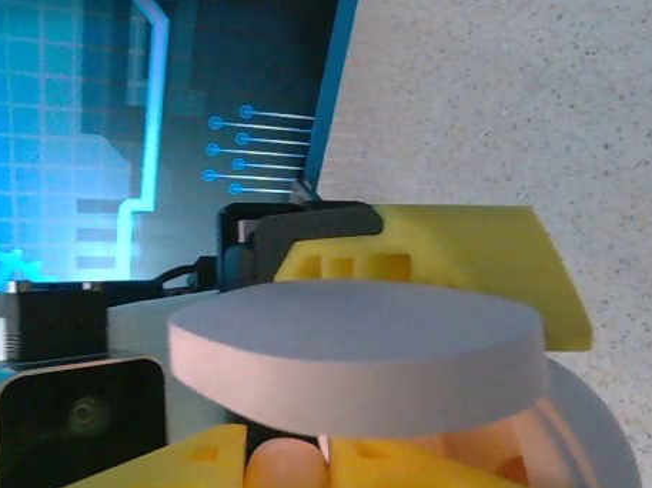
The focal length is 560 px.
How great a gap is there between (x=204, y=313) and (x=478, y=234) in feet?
0.17

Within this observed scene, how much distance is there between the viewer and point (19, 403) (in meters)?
0.11

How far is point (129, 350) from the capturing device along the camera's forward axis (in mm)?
141

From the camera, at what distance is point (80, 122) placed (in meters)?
0.66

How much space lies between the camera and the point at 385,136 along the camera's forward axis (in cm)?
58.0

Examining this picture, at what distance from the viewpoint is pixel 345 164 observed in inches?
25.99

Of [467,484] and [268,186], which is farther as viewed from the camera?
[268,186]

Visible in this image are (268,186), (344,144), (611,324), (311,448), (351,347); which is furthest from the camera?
(268,186)

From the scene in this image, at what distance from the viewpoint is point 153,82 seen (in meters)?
0.67

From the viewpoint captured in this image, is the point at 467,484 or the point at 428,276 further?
the point at 428,276

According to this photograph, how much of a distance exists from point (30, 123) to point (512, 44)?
53.9 cm

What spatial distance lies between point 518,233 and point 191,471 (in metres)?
0.07

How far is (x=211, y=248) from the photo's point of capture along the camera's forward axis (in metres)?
0.81

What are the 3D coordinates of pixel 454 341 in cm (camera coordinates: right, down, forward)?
(1.3, 1.0, 6.0)

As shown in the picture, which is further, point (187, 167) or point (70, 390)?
point (187, 167)

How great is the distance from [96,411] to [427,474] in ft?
0.27

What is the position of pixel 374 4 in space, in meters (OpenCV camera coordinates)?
(0.051, -0.256, 0.602)

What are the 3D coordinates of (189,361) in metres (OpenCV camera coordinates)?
(-0.019, 0.016, 0.074)

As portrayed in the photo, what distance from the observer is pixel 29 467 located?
11.1cm

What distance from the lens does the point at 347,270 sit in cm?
11.3

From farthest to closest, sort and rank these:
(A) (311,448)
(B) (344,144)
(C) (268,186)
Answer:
(C) (268,186) > (B) (344,144) > (A) (311,448)

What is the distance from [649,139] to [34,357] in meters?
0.33

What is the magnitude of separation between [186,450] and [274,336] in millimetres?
26
